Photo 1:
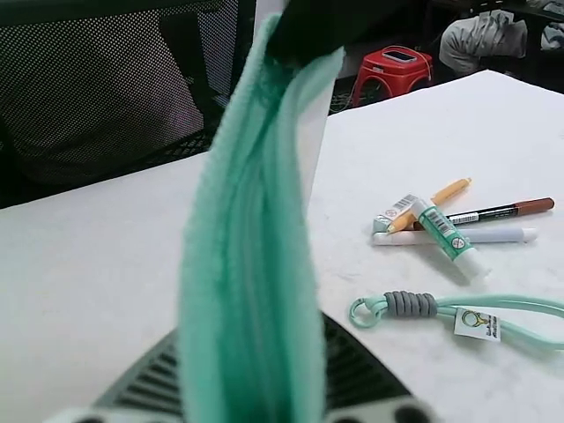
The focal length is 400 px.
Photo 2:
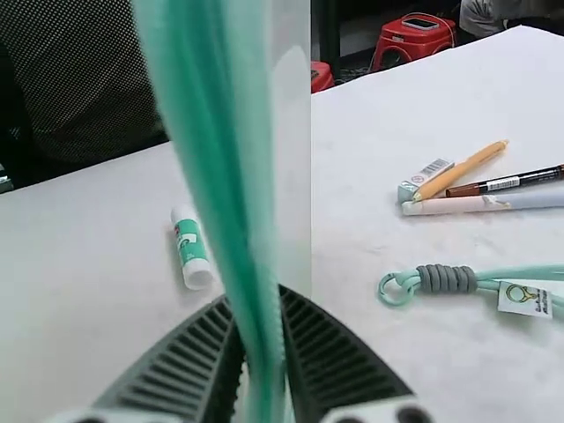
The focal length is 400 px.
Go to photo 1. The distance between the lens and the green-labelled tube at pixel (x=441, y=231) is 34 cm.
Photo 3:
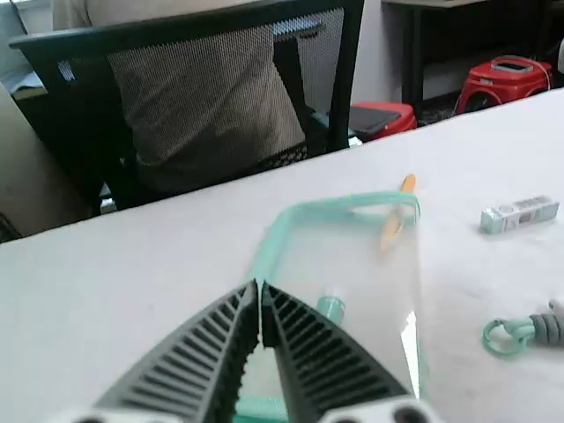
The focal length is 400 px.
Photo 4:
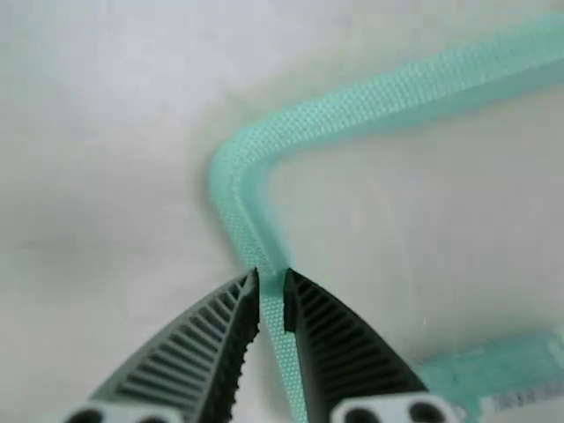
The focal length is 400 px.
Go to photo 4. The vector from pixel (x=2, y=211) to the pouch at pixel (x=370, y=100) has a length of 14 cm.
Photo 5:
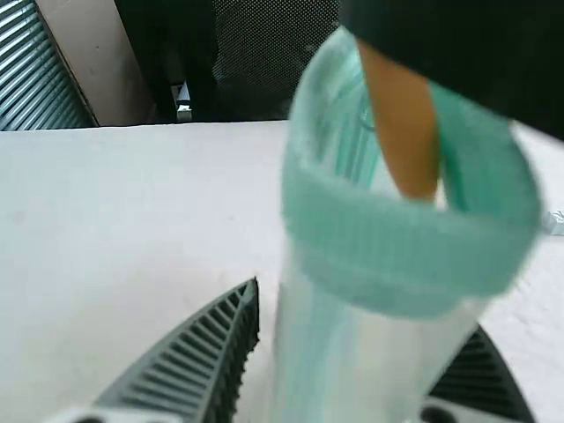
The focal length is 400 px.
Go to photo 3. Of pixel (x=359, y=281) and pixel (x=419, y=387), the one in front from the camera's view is pixel (x=419, y=387).
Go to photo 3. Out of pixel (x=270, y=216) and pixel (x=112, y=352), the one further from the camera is pixel (x=270, y=216).
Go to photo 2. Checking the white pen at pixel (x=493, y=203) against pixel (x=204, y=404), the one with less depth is pixel (x=204, y=404).
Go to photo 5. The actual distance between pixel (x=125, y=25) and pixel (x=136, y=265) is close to 123 cm.
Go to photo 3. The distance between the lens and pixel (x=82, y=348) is 31 cm.
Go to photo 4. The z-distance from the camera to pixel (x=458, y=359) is 16 cm.
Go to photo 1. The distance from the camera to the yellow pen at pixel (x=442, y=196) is 41 cm.
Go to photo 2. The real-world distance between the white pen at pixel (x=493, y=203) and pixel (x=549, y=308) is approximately 11 cm.
